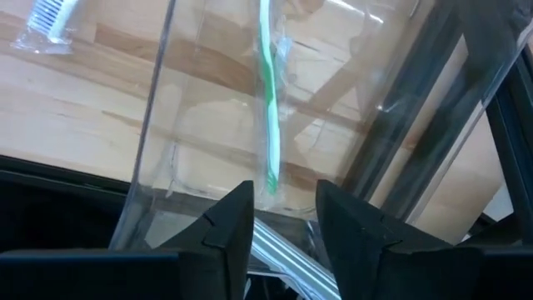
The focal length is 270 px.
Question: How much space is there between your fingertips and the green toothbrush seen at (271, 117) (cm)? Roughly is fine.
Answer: 11 cm

